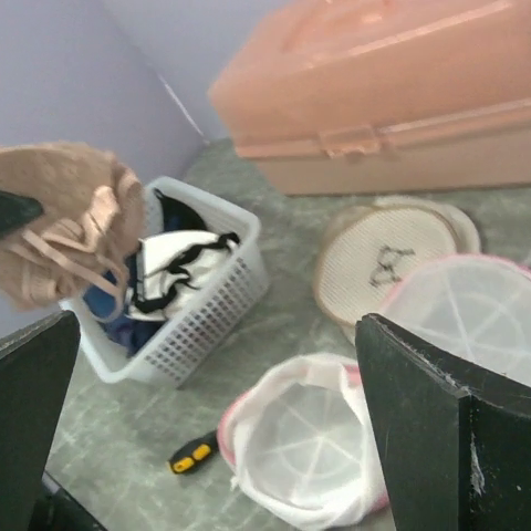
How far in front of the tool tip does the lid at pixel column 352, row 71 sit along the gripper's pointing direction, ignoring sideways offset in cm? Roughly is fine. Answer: 39 cm
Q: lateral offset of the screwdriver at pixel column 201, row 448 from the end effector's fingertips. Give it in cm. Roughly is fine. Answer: Left by 3 cm
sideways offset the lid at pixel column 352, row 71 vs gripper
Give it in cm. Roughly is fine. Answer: Right by 12 cm
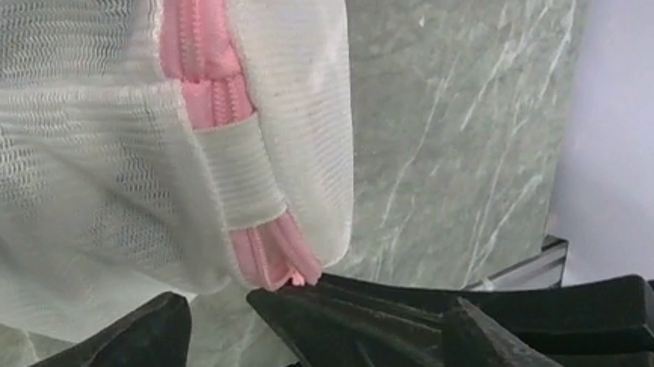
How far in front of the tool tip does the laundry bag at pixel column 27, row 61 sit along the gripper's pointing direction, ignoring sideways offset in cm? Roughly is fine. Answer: 3 cm
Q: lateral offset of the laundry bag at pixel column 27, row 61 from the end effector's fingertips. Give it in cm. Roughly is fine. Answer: Left by 6 cm
